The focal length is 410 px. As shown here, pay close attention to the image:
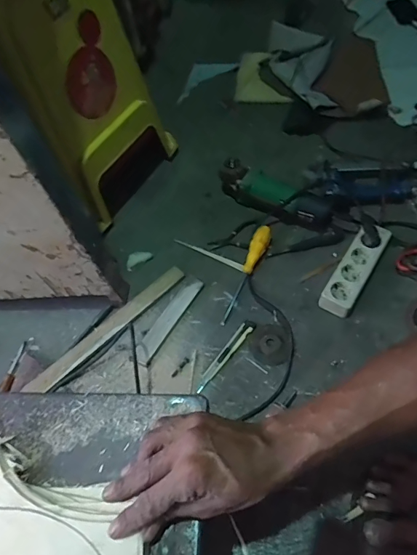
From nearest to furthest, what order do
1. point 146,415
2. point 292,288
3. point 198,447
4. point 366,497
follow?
point 198,447 → point 146,415 → point 366,497 → point 292,288

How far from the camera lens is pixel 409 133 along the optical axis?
97.3 cm

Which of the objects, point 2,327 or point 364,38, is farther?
point 364,38

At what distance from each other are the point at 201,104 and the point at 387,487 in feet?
3.010

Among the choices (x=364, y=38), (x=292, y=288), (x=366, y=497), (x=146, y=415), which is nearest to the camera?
(x=146, y=415)

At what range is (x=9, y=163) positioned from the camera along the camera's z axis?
489mm

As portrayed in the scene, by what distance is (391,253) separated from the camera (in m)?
0.810

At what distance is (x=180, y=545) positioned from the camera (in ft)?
1.171

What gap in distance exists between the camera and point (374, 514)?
0.541 m

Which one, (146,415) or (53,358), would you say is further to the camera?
(53,358)

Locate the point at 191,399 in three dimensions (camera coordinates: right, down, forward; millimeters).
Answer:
(-18, 130, 431)

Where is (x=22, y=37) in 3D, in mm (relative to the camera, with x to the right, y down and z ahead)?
(-275, -356, 617)

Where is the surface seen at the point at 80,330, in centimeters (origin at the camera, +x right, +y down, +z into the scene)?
(-23.9, 10.0, 76.8)

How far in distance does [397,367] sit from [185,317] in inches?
17.65

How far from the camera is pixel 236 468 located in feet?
1.100

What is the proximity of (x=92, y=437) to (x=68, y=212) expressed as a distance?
0.317m

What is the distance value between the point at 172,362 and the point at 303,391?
228 millimetres

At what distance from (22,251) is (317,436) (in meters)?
0.510

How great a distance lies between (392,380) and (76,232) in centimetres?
46.5

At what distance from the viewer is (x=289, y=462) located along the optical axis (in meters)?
0.348

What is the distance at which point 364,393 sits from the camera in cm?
36.6

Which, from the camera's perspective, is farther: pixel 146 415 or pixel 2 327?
pixel 2 327

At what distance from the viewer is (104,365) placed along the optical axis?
73.0 centimetres
